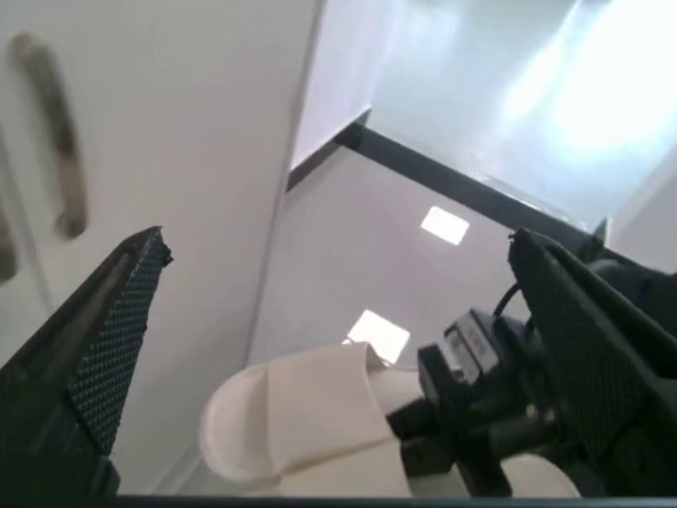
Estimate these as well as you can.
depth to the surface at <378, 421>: 0.303m
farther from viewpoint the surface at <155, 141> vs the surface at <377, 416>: The surface at <155, 141>
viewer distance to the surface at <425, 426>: 0.311m
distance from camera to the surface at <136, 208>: 0.368m
